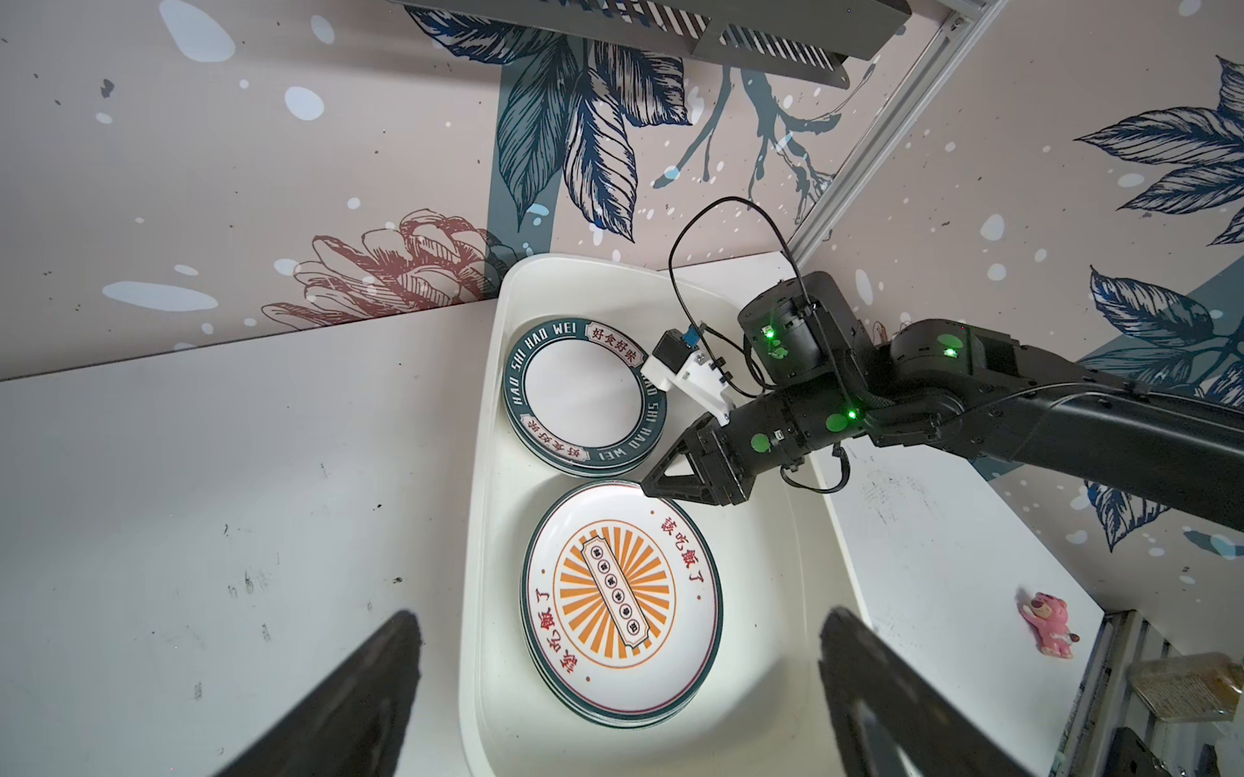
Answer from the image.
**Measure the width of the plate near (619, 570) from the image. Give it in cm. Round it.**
18

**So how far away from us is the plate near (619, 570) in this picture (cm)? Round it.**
40

